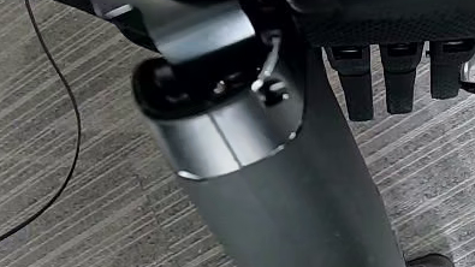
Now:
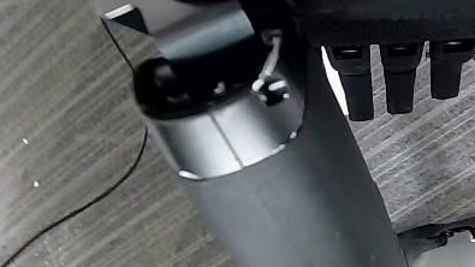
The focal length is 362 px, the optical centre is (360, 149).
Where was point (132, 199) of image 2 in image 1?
[57, 226]
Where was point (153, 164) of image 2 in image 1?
[83, 189]
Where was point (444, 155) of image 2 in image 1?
[398, 191]
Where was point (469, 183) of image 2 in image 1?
[422, 220]
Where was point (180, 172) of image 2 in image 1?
on the gripper
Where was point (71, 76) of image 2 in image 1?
out of view
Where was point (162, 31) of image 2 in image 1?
on the gripper
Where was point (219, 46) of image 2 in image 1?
on the gripper
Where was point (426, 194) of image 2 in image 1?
hidden
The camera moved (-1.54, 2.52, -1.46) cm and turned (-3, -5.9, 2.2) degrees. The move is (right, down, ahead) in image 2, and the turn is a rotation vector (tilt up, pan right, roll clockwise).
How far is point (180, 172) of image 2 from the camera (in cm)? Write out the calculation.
Match in image 1: it moves with the camera, so can't triangulate
Depth by eye: about 6.3 cm
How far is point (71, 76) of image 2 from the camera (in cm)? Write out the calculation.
Match in image 1: out of view, so can't triangulate
Depth by eye: about 80.2 cm
